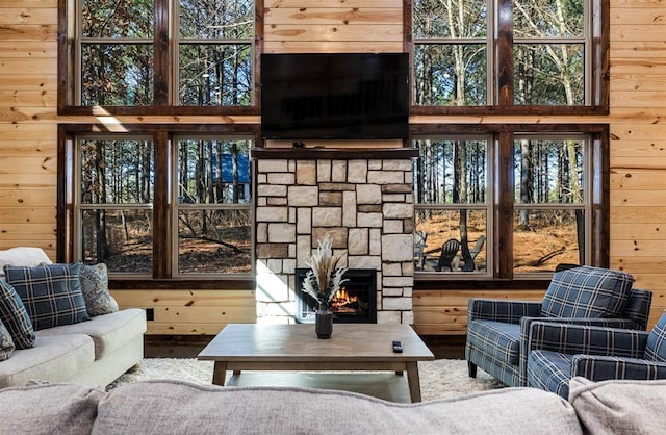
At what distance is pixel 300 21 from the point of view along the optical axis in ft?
15.2

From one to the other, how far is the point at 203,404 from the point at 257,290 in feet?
12.3

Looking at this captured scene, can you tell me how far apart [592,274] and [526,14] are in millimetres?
2890

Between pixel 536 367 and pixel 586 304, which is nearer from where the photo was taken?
pixel 536 367

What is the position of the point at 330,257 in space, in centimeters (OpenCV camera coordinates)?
(-2, 25, 305)

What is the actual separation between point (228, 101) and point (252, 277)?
176cm

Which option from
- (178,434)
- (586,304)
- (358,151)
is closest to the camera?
(178,434)

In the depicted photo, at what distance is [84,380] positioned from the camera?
298 cm

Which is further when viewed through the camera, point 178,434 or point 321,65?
point 321,65

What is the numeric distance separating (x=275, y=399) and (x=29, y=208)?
15.9ft

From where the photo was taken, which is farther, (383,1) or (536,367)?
(383,1)

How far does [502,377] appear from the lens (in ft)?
10.6

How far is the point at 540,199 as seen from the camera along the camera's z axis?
482 cm

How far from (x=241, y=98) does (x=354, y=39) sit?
1.24m

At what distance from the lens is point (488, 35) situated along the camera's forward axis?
15.8ft

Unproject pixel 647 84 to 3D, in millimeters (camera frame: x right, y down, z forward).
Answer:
(3000, -1265, 4629)

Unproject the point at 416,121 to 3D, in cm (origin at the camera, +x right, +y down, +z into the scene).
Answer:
(81, -93, 467)

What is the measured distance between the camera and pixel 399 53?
459cm

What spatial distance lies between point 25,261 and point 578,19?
5.39 meters

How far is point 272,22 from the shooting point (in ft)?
15.2

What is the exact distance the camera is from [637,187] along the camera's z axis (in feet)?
15.2

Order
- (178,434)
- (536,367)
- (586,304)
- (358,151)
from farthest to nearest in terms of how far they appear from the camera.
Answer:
(358,151) > (586,304) > (536,367) > (178,434)

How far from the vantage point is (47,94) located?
4.66 metres
